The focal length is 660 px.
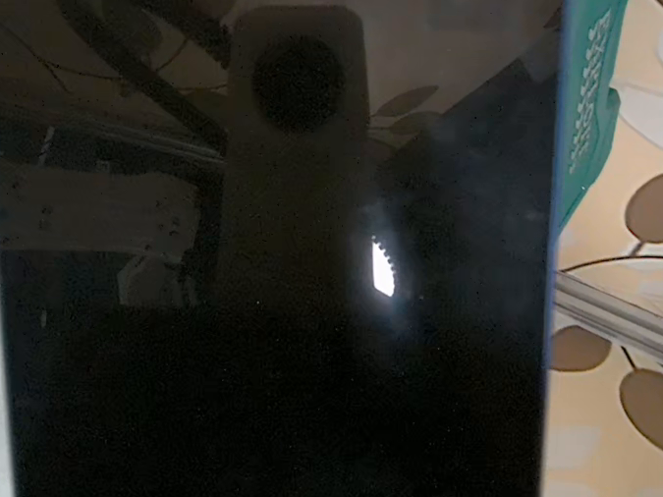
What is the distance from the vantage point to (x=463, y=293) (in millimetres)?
87

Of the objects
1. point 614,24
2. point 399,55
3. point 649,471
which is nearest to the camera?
point 399,55

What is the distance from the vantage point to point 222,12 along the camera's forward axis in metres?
0.075

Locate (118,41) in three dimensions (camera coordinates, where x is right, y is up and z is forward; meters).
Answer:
(-0.026, 0.023, 0.075)

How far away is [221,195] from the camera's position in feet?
0.268

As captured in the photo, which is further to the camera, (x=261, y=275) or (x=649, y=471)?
(x=649, y=471)

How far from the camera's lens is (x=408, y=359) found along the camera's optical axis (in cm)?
8.9

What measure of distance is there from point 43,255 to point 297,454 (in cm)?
4.2

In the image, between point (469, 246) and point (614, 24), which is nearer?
point (469, 246)

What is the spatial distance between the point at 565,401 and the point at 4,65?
2.669ft

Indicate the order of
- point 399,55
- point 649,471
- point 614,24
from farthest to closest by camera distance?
point 649,471
point 614,24
point 399,55

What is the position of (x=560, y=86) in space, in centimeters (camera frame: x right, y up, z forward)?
(2.7, 1.8, 8.0)

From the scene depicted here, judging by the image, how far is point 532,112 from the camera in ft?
0.265

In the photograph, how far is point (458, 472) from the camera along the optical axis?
93 millimetres

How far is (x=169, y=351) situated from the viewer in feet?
0.285

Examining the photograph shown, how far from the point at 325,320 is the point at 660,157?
637mm

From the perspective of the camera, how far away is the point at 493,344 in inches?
3.50

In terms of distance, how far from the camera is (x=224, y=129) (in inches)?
3.12

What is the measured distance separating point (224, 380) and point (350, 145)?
0.034 m

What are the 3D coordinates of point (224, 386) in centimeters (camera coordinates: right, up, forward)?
(-1.5, -1.7, 8.9)

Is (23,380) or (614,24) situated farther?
(614,24)

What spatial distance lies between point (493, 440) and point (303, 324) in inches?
1.17
